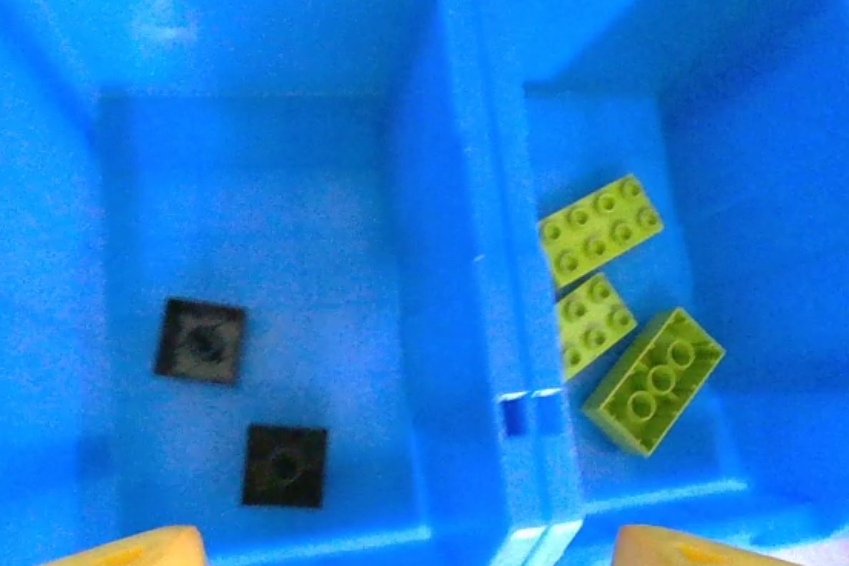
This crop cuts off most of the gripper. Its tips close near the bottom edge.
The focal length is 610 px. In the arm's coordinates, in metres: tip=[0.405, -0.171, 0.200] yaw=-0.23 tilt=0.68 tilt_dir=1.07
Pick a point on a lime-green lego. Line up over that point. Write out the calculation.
Lime-green lego: pixel (635, 405)
Where the gripper would land: (322, 494)
Error right in the image ≈ 0.142 m
Error up in the image ≈ 0.037 m
Image right, in the arm's axes = (cos(yaw), sin(yaw)) = (cos(-0.23), sin(-0.23)) = (0.974, -0.228)
Image up, in the arm's axes = (-sin(yaw), cos(yaw)) = (0.228, 0.974)
Move = error right × image right + error up × image up = 0.142 × (0.974, -0.228) + 0.037 × (0.228, 0.974) = (0.147, 0.004) m
Target = tip + move = (0.405, -0.171) + (0.147, 0.004) = (0.552, -0.167) m
Length of the move = √(0.147² + 0.004²) = 0.147 m
Already lined up (within 0.02 m)? 0.147 ≥ 0.02, so no
